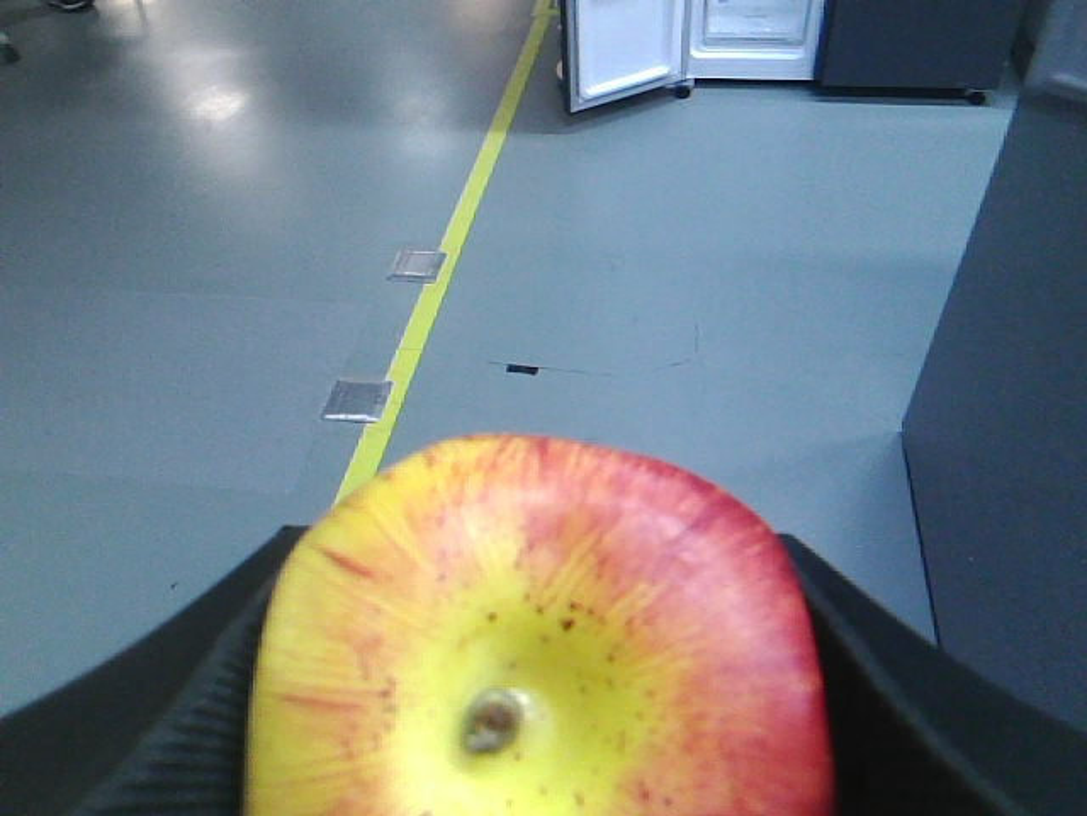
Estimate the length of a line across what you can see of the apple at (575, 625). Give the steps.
True size ≈ 6.0 cm
Edges: (264, 625), (811, 625)
Size in the image = 811 − 264 = 547 px
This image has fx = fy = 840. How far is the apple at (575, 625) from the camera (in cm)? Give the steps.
Depth = focal length × true size / size in the image = 840 × 6.0 / 547 = 9.2 cm
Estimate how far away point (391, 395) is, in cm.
170.7
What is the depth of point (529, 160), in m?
2.335
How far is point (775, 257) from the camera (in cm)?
194.6
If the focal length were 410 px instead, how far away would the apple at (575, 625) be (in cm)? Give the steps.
Depth = focal length × true size / size in the image = 410 × 6.0 / 547 = 4.5 cm
